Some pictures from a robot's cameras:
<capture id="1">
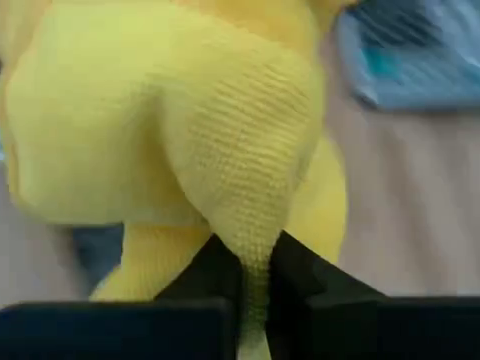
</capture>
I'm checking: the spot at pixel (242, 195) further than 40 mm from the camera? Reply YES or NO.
YES
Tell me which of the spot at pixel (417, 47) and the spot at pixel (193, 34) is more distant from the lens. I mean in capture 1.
the spot at pixel (417, 47)
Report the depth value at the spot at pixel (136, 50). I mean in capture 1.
about 87 mm
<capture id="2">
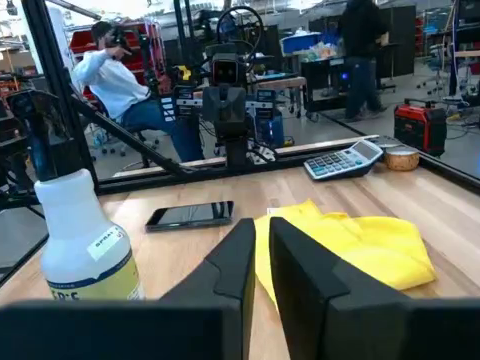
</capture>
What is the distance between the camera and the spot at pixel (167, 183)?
about 755 mm
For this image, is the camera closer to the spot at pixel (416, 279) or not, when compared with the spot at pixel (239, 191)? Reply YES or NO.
YES
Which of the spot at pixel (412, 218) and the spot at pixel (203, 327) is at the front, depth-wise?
the spot at pixel (203, 327)
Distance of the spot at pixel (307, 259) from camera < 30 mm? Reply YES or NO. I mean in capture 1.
NO
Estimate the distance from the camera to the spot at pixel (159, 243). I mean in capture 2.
about 499 mm
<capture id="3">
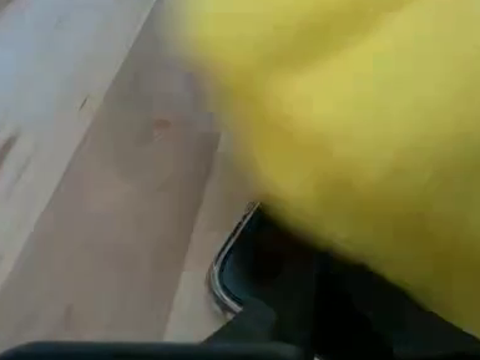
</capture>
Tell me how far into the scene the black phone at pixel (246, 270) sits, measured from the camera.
about 105 mm
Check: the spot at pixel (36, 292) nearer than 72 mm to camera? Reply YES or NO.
NO
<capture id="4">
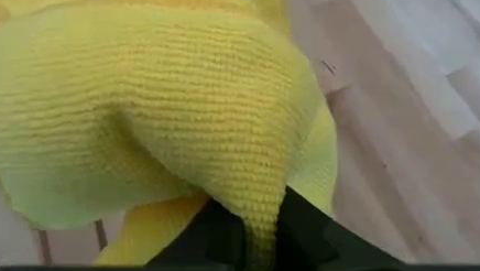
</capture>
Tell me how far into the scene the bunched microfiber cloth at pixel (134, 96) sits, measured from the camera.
about 79 mm
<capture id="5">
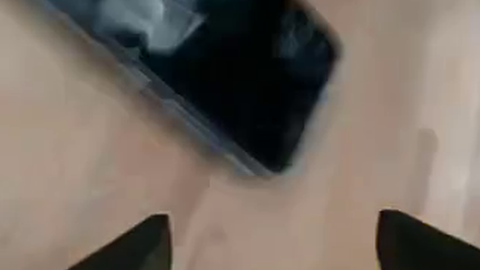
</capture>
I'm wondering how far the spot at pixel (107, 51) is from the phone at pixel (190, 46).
about 31 mm
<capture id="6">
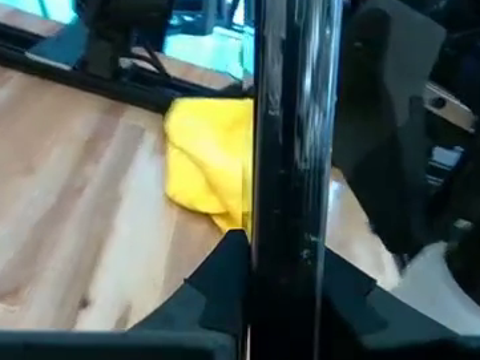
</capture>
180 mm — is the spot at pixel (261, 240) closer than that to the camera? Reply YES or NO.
YES
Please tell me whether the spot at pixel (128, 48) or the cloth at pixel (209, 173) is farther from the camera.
the spot at pixel (128, 48)
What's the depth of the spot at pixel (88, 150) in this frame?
about 457 mm
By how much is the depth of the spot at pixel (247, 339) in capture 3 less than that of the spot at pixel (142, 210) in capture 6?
354 mm
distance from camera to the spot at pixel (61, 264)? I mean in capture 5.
about 127 mm
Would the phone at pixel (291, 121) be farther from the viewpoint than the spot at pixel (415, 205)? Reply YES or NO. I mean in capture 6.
NO
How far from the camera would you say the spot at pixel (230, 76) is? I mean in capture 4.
about 81 mm
